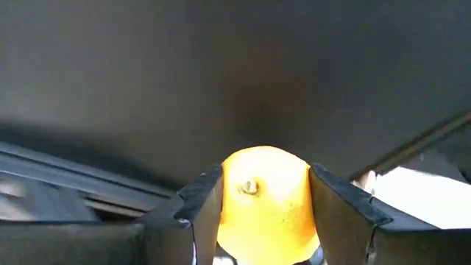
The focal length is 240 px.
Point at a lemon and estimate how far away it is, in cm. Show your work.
Position in the image: (267, 235)
Opposite edges: (223, 205), (311, 205)
Span in pixels = 311 - 223 = 88 px
Physical span ≈ 3.2 cm
Distance from the camera = focal length × physical span / span in pixels = 240 × 3.2 / 88 = 8.7 cm
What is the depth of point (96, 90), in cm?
12.2
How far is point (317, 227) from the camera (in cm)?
8.2
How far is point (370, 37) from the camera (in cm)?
12.2
